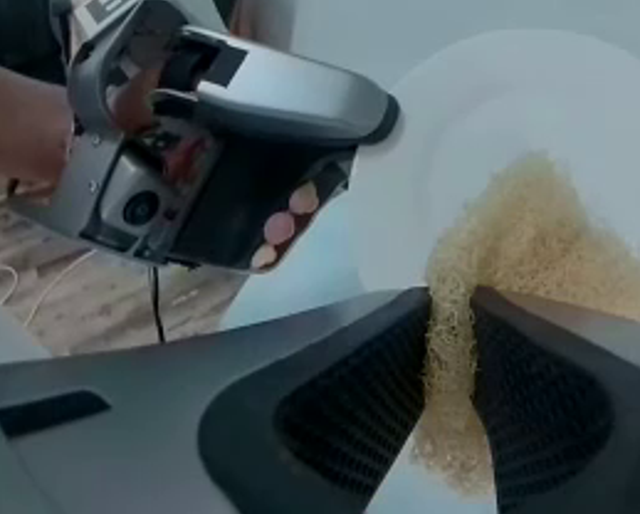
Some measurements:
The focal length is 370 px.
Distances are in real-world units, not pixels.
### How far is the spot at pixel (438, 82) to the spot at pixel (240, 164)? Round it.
10cm.

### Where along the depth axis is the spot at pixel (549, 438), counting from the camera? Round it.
8cm.

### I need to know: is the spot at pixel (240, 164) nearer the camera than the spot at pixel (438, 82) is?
Nope.

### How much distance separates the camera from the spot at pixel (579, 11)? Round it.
52cm.

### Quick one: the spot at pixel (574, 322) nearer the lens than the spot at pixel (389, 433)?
Yep.

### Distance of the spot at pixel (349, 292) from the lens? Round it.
41cm.

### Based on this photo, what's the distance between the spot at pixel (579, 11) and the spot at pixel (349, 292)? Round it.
72cm.

